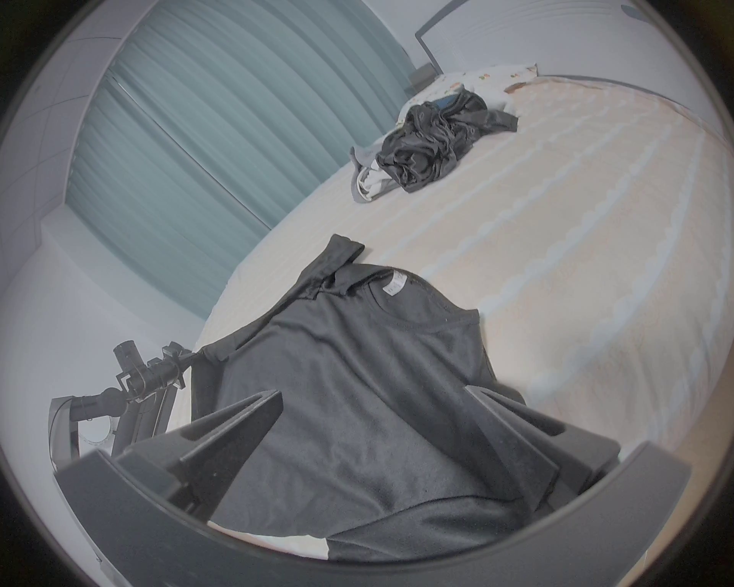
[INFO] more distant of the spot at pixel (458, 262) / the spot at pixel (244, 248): The spot at pixel (244, 248).
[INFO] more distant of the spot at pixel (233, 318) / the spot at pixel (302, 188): The spot at pixel (302, 188).
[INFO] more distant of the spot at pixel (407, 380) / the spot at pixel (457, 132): The spot at pixel (457, 132).
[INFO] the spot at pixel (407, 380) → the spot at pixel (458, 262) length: 128 millimetres.
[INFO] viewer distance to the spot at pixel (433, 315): 180 millimetres.
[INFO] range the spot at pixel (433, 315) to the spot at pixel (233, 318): 679 millimetres.
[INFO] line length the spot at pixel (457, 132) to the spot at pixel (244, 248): 1871 millimetres.
